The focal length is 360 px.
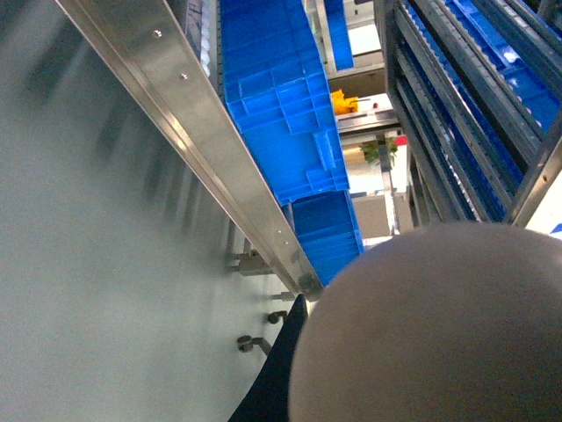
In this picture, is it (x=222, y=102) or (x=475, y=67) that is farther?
(x=475, y=67)

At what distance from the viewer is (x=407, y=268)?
0.298ft

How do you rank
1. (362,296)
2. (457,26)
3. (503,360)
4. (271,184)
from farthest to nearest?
1. (457,26)
2. (271,184)
3. (362,296)
4. (503,360)

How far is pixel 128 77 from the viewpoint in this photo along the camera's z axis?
43.0 cm

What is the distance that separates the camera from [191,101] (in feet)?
1.631

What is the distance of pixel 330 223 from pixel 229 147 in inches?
15.47

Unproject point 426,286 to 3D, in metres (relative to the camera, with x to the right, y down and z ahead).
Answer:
(0.033, 0.016, 0.085)

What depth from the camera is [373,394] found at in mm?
76

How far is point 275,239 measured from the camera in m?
0.819

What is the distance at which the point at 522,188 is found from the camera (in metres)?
0.706

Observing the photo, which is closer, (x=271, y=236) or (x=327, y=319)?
(x=327, y=319)

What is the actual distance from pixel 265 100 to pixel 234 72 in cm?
7.1

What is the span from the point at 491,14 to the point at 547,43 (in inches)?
5.72

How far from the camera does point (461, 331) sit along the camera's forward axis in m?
0.076

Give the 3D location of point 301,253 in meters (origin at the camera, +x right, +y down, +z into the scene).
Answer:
(0.030, 0.081, 0.876)

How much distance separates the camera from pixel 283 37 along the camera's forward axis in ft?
1.890

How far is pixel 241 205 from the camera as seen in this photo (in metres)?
0.700

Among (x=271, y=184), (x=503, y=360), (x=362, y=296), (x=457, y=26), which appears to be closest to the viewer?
(x=503, y=360)

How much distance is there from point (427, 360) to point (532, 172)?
75.2 centimetres

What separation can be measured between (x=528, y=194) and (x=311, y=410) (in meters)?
0.776

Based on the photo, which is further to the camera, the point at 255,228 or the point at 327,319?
the point at 255,228

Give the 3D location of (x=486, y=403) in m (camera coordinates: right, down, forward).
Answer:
(0.039, 0.036, 0.069)

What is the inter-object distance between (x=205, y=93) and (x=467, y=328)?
1.611ft
